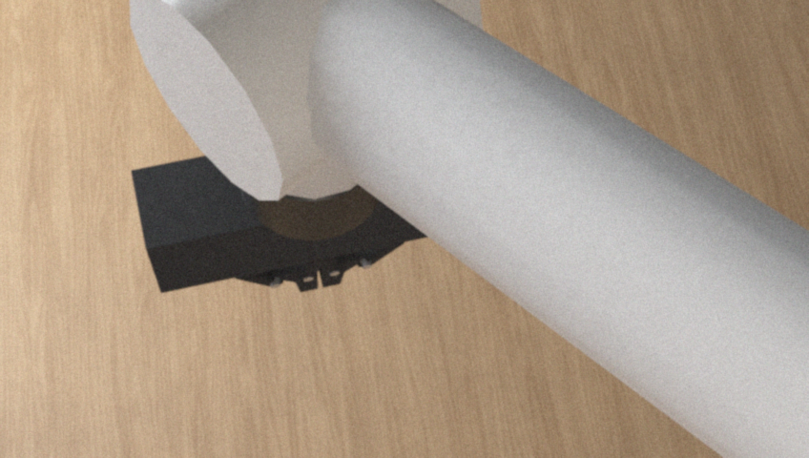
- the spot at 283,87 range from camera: 423 millimetres
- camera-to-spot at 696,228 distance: 356 millimetres
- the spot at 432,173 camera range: 397 millimetres
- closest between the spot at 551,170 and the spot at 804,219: the spot at 551,170
